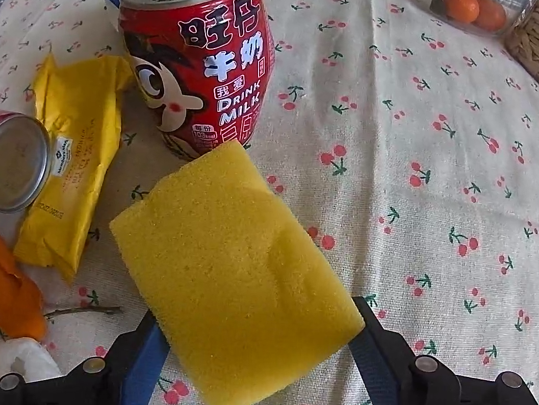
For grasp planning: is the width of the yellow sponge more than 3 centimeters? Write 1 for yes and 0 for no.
1
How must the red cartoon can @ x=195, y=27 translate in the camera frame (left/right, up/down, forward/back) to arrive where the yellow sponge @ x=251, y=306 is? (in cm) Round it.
2 right / 9 down / 1 forward
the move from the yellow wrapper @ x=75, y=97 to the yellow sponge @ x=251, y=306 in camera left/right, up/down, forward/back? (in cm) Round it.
10 right / 10 down / 5 back
